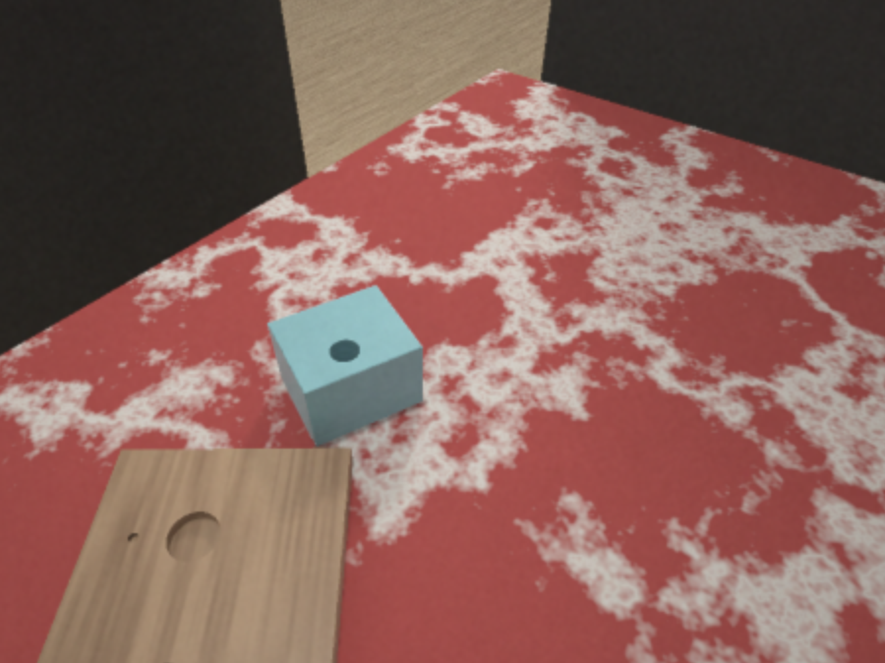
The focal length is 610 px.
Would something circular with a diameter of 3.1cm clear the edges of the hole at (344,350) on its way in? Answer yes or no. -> No
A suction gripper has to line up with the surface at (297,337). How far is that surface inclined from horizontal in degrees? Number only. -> 0
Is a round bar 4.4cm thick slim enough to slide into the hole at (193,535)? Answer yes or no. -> No
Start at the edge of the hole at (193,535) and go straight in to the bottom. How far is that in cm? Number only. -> 0.6
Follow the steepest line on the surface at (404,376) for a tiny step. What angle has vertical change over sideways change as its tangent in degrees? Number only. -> 90
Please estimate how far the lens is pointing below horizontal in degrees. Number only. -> 45
